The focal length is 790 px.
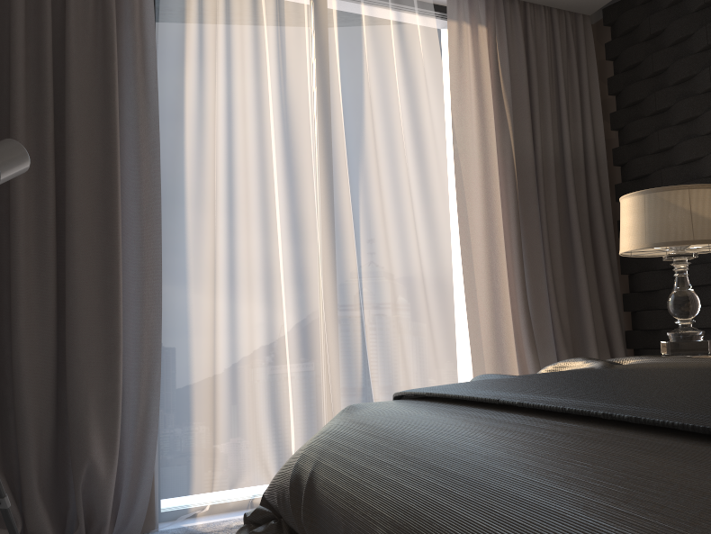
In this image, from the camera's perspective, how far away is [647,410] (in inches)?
40.5

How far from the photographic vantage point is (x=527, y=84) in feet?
13.5

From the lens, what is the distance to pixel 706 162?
11.6ft

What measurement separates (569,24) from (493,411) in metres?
3.51

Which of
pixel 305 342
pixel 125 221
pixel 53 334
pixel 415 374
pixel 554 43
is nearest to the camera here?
pixel 53 334

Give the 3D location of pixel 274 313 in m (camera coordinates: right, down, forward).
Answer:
(-0.34, 0.20, 3.43)

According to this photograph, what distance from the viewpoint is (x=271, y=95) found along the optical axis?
353cm

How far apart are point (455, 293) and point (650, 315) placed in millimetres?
1018

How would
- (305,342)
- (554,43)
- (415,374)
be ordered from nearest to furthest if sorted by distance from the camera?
1. (305,342)
2. (415,374)
3. (554,43)

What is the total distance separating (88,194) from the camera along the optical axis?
309 cm

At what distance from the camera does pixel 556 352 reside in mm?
3987

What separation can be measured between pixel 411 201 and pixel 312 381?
99 cm

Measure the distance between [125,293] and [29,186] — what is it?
520 millimetres

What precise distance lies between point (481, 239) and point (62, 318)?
77.4 inches

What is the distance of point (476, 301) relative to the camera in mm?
3911

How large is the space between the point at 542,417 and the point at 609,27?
3719mm

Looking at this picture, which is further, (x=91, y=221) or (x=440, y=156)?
(x=440, y=156)

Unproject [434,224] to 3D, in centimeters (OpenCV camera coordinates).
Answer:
(39, -21, 387)

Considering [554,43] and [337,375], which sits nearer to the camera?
[337,375]

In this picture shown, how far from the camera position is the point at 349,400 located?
3.61 m

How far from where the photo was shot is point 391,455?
4.47ft

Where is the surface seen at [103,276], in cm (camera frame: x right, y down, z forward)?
(-94, 3, 305)

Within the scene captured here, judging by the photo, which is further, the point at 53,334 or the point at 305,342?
the point at 305,342
